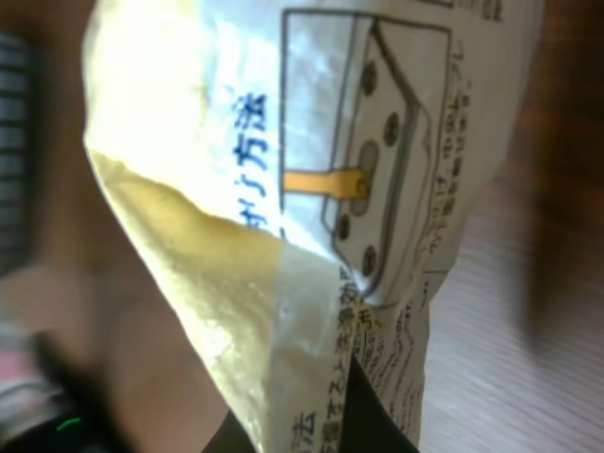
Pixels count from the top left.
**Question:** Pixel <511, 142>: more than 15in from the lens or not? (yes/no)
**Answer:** No.

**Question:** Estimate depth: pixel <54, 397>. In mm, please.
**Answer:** About 531mm.

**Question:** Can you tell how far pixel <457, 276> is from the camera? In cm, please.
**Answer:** About 21.5cm.

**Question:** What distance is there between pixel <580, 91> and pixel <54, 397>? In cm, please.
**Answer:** About 64.0cm.

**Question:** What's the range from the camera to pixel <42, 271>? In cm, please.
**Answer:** About 61.5cm.

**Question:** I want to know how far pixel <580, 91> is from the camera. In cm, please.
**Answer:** About 17.5cm.

